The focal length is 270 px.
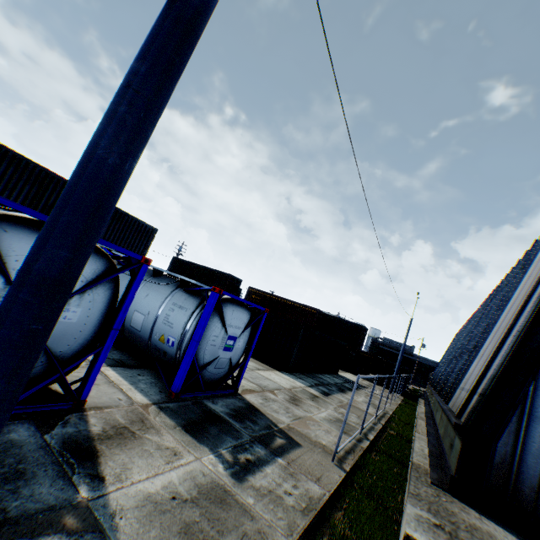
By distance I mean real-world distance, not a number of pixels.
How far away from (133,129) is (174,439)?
5.43m

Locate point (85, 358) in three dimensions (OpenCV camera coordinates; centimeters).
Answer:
(-337, 161, 494)

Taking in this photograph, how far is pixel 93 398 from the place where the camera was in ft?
18.0

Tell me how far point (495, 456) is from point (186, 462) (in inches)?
278

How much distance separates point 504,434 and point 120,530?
8071mm

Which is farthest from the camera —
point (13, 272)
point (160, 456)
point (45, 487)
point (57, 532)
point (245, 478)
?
point (245, 478)

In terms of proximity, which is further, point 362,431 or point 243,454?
point 362,431

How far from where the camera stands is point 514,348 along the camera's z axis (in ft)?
21.5

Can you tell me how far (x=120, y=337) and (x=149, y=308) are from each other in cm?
209

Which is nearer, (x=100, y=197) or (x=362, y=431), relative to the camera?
(x=100, y=197)

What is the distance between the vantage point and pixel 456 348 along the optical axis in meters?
23.4

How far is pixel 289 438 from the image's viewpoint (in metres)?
7.20

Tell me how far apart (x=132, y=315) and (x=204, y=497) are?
617 cm

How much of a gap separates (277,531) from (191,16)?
19.5 ft

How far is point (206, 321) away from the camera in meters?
7.28

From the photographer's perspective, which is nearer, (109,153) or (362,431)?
(109,153)

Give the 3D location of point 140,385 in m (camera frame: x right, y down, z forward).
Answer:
(-3.32, 2.96, 6.93)

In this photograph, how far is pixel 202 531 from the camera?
3420 mm

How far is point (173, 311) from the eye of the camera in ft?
26.1

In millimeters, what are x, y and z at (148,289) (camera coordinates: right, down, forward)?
(-4029, 655, 8922)

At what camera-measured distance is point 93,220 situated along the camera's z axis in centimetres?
173

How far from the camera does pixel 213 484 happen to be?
434 cm

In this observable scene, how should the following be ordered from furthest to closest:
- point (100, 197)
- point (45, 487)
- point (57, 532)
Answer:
point (45, 487) → point (57, 532) → point (100, 197)
